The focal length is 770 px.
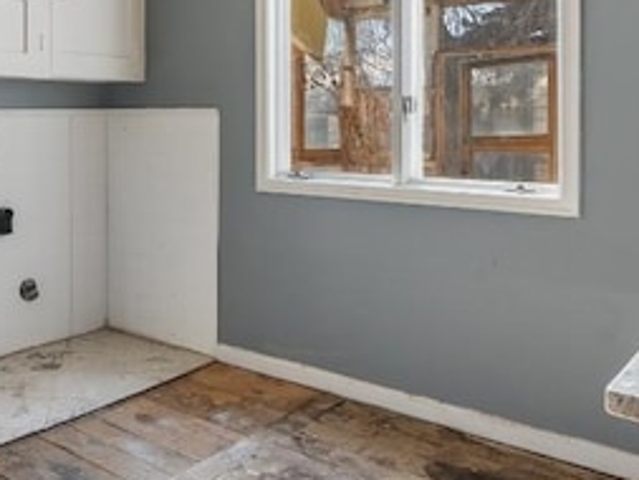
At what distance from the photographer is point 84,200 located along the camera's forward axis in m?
3.73

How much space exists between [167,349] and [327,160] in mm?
1207

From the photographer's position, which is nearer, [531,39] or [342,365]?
[531,39]

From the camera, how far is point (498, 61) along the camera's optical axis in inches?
113

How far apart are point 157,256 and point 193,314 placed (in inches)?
13.1

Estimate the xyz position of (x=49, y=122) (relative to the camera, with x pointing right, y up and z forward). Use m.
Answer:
(-1.28, 0.55, 3.48)

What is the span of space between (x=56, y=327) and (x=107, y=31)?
1467mm

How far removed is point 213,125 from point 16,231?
1048 mm

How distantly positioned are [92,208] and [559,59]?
7.32 ft

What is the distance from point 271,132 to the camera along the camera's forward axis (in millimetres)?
3307

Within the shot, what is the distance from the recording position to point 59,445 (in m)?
2.64

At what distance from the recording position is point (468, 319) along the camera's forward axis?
2.99 meters

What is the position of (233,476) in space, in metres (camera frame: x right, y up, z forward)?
(-0.29, -0.74, 2.56)

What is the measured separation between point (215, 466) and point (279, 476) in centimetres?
20

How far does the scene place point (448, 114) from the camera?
9.81 ft

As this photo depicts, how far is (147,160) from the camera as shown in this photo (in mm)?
3689

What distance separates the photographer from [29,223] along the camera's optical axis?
11.4 feet

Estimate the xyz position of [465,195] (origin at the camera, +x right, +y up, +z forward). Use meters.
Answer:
(0.49, 0.17, 2.91)

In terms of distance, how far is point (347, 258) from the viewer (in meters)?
3.21
